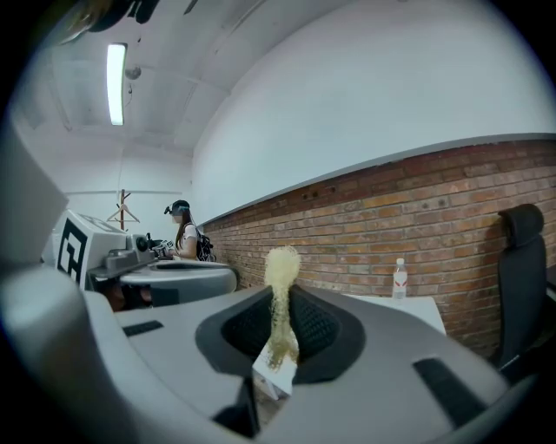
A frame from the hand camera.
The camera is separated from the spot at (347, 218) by 67.0 centimetres.
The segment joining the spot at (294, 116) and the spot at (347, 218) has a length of 69.8 centimetres.
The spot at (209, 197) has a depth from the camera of 161.4 centimetres.
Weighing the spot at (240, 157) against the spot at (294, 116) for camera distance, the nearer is the spot at (294, 116).
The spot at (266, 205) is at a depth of 108.6 centimetres.
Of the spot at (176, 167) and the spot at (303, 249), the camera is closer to the spot at (303, 249).
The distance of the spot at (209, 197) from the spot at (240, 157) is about 84.7 centimetres.
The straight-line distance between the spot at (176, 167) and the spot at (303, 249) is 296.4 centimetres.
